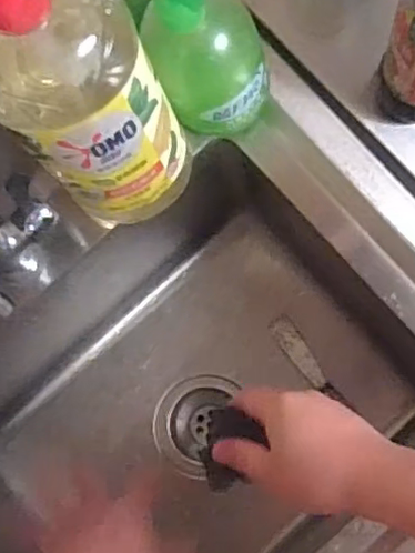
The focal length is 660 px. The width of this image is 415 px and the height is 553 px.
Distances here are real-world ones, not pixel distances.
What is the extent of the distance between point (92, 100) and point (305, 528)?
1.543 ft

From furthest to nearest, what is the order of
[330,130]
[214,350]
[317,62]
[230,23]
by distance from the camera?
[214,350]
[317,62]
[330,130]
[230,23]

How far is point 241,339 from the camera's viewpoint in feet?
2.649

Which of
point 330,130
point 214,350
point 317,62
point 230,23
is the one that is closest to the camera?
point 230,23

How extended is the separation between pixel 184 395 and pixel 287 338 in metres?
0.145

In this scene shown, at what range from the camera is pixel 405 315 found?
0.556 m

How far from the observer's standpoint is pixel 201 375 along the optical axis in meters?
0.810

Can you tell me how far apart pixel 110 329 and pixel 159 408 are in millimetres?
110

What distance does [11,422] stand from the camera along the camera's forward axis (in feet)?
2.678

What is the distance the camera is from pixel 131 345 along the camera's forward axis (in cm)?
82.1

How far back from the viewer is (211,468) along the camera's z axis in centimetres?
48.7

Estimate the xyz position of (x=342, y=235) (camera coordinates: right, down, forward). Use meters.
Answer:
(0.120, -0.034, 0.593)

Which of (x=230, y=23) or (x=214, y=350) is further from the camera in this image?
(x=214, y=350)

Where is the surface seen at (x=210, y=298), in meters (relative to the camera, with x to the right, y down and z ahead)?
(0.006, 0.030, 0.820)

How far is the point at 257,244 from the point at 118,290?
0.173 metres

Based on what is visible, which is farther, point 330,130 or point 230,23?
point 330,130

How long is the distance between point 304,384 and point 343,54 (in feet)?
1.163

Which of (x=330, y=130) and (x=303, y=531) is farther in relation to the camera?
(x=303, y=531)

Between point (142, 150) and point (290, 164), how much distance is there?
0.517 feet

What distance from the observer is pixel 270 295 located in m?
0.803

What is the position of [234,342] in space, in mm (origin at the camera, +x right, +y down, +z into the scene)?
(34, 82, 808)

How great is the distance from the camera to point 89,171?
19.88 inches

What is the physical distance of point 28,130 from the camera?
46.6 cm
